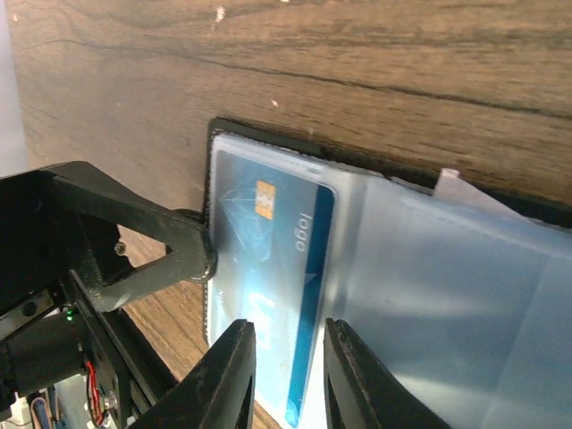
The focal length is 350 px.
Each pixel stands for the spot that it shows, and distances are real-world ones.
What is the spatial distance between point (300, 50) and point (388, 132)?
37 millimetres

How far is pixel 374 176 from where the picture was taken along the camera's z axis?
8.4 centimetres

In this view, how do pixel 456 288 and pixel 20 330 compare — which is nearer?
pixel 456 288

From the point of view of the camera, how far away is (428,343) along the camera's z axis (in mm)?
75

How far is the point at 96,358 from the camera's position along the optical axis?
314 mm

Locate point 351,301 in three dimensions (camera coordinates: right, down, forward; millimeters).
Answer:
(17, 23, 90)

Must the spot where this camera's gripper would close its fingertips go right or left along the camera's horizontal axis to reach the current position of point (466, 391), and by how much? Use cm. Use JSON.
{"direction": "right", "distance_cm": 3.6}

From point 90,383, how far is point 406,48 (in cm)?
39.9

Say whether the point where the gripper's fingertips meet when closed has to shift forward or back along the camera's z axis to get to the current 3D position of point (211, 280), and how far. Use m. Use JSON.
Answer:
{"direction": "forward", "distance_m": 0.048}

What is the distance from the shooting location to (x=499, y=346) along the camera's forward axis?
0.211 ft

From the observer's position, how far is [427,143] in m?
0.078

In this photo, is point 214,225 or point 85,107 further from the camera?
point 85,107

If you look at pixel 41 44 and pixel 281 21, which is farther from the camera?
pixel 41 44

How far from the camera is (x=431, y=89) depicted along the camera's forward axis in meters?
0.075

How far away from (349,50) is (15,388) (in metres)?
0.371

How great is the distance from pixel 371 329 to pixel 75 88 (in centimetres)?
28.0

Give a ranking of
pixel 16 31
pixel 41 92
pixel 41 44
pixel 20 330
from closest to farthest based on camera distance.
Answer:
pixel 20 330 → pixel 41 44 → pixel 41 92 → pixel 16 31

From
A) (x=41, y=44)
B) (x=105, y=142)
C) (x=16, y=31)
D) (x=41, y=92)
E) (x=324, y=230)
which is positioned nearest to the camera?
(x=324, y=230)

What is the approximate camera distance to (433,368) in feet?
0.246

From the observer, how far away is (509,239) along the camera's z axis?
61 millimetres

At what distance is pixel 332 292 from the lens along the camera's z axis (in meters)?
0.095

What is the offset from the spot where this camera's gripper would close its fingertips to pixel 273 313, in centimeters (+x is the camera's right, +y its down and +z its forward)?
(-0.5, -0.2, 1.9)

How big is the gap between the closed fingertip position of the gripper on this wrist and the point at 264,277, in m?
0.025

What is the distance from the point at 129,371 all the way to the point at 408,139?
11.45 inches

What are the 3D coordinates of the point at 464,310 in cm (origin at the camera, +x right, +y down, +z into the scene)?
(3.6, 1.9, 6.8)

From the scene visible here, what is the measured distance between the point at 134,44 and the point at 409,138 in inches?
6.21

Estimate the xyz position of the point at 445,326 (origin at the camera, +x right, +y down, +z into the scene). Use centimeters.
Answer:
(3.3, 2.3, 7.2)
